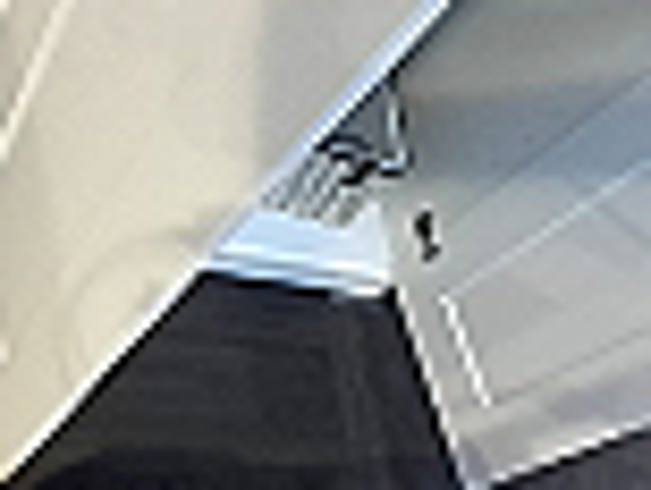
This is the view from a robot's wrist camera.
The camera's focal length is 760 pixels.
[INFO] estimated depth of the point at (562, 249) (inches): 43
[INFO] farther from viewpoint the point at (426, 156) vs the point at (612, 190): point at (426, 156)
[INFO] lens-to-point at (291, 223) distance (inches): 50
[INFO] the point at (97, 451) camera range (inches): 40
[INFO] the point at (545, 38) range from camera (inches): 43
